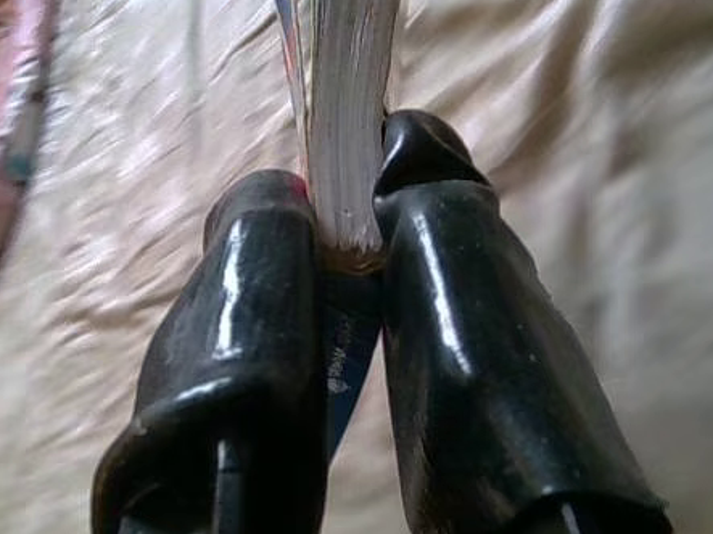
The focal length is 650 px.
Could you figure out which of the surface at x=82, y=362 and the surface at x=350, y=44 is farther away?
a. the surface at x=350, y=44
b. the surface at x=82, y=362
b.
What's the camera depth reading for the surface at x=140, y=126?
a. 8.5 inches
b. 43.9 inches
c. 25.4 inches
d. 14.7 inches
c.
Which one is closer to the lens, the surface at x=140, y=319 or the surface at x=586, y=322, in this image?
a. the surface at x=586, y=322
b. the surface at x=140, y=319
a.
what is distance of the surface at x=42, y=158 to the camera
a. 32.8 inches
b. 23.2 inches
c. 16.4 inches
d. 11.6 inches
a.
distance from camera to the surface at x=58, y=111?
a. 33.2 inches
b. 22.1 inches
a.
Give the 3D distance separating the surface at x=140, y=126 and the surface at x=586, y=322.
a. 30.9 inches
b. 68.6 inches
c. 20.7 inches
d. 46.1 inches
c.
